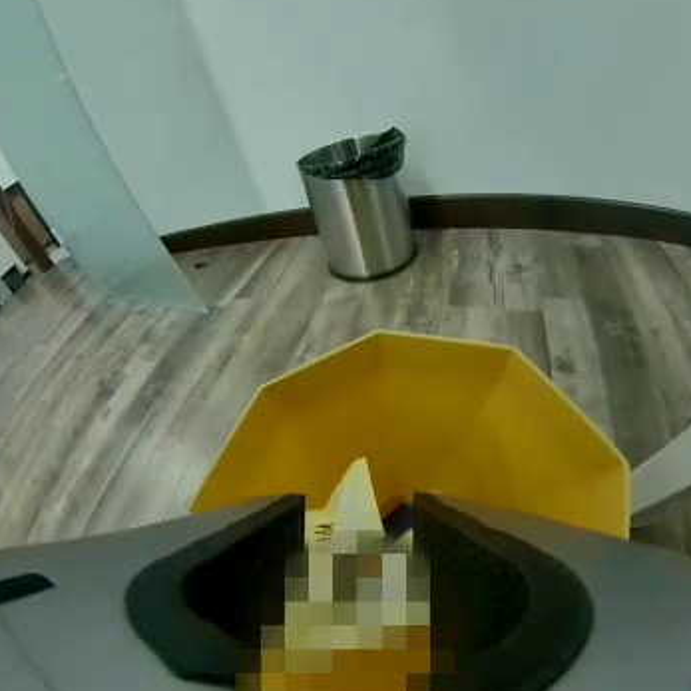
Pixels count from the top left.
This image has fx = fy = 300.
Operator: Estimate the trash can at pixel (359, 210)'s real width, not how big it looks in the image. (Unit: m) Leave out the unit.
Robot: 0.211
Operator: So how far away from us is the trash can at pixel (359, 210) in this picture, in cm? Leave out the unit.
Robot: 59.8
